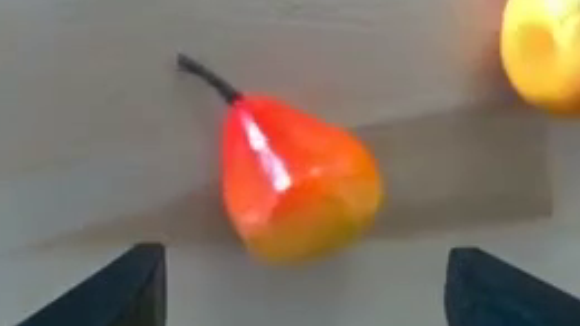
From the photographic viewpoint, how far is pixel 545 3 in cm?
14.5

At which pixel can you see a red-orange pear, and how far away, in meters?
(295, 179), 0.136 meters

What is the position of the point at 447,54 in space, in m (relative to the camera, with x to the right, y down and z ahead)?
(0.035, -0.024, 0.163)

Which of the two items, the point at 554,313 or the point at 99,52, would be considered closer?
the point at 554,313

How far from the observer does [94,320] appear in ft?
0.248

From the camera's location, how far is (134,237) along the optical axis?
0.157 m

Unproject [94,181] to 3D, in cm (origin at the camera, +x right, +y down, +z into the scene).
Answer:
(-4.2, 0.4, 15.2)

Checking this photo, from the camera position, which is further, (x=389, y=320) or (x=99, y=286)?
(x=389, y=320)

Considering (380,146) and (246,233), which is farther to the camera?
(380,146)

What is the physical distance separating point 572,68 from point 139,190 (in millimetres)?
91

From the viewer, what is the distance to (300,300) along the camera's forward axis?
0.169 metres

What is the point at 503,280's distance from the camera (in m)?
0.091

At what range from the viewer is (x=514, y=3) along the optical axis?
0.152 meters

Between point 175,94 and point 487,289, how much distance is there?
3.32 inches

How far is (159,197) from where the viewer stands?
0.156 meters

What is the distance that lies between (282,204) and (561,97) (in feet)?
0.195

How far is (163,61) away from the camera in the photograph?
0.491 ft

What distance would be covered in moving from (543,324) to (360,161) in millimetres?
66
